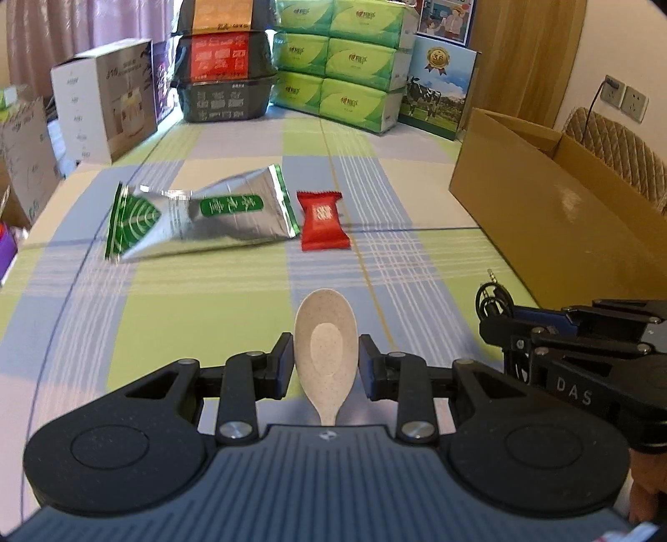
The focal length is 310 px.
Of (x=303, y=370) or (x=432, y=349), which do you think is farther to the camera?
(x=432, y=349)

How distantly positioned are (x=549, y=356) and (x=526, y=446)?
0.264 feet

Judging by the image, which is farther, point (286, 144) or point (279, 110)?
point (279, 110)

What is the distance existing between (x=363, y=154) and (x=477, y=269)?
0.26m

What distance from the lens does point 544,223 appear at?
249 mm

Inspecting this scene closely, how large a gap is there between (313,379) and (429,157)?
0.46 metres

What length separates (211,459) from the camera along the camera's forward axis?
50 mm

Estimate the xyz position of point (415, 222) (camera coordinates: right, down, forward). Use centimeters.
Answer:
(10.1, -4.9, 34.8)

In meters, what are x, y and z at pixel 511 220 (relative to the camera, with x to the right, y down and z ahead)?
(0.202, -0.049, 0.298)

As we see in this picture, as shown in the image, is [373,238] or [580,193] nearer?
[580,193]

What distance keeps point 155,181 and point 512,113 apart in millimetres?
920

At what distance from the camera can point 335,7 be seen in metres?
0.40

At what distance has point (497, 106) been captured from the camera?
27.58 inches

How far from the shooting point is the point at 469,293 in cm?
27.6

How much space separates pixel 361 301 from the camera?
257 millimetres

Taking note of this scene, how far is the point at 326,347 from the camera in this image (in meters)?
0.15

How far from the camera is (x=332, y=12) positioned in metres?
0.41

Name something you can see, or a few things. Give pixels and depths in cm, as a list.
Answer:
- silver-green pouch (200, 219): 26.6 cm
- red packet (323, 220): 30.2 cm
- beige spoon (326, 346): 15.3 cm
